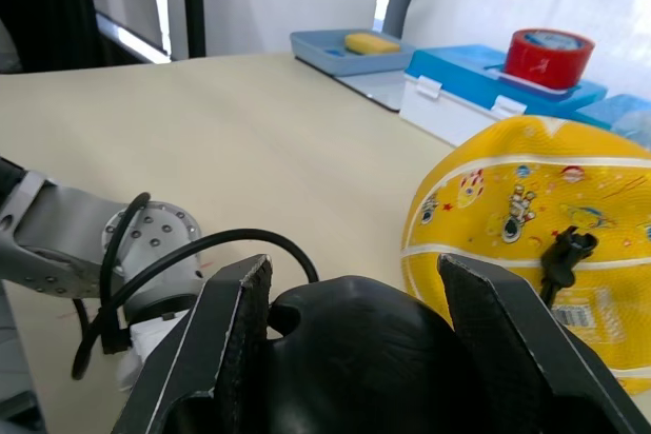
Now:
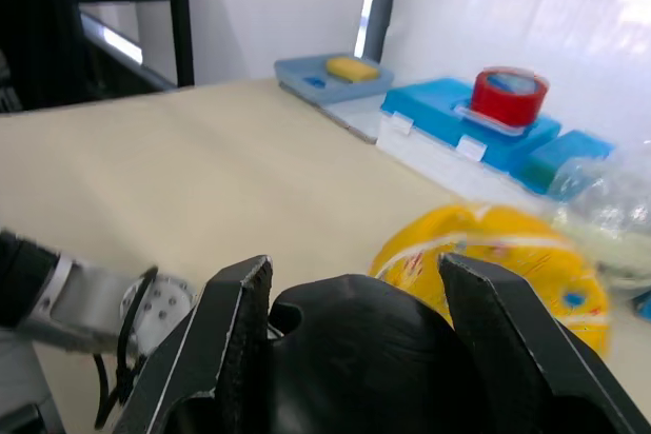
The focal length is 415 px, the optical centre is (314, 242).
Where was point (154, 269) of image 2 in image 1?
[145, 195]
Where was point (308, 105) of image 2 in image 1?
[325, 77]
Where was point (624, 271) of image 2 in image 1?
out of view
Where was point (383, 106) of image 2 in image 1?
[408, 71]
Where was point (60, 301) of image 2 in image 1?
[27, 222]
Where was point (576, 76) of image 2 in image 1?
[618, 45]
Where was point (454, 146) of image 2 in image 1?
[488, 109]
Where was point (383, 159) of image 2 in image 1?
[409, 128]
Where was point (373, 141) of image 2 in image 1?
[396, 111]
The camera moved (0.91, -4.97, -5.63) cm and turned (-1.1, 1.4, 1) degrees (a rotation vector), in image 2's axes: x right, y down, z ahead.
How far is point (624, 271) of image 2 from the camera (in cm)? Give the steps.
Match in image 1: out of view, so can't triangulate
Depth by eye ~ 42.6 cm
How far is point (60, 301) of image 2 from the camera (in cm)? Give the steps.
Match in image 1: (27, 222)
Lens distortion: small
Corrected for the turn = (27, 222) rotated by (1.1, -1.4, -1) degrees = (11, 219)
Disparity in y = 219 - 301 = -82 px
Pixels from centre = 219 - 242 = -23 px
Depth = (focal length * move down - pixels from centre * move ahead) / disparity = (415 * (-4.97) - (-23) * (-5.63)) / (-82) = (-2062.55 - 129.49) / (-82) = -2192.04 / (-82) = 26.7 cm
